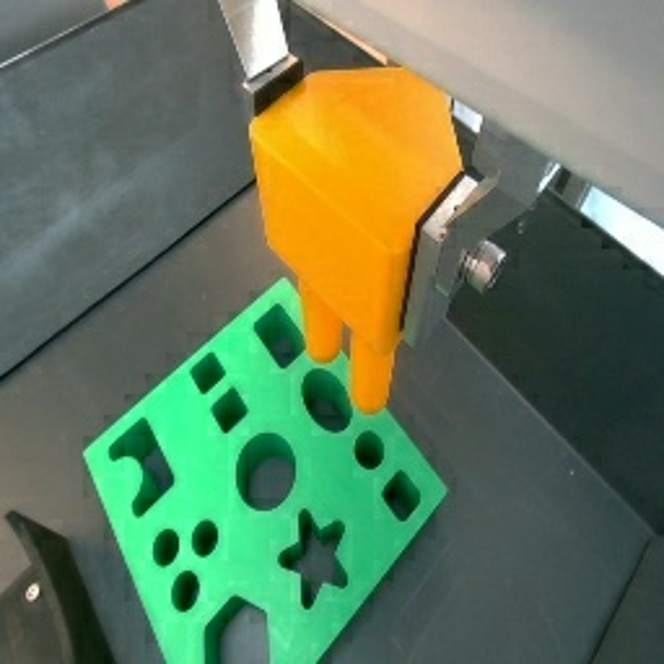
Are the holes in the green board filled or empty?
The holes in the green board look empty.
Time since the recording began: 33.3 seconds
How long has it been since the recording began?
33.3 seconds
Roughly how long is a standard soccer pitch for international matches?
It is usually about 100 to 110 metres long.
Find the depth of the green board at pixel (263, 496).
383 mm
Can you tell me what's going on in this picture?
A gripper is holding an orange piece with two rounded pegs above a green board with variously shaped holes, on a dark grey surface.
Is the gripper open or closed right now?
Closed around an object
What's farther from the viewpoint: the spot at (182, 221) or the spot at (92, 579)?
the spot at (182, 221)
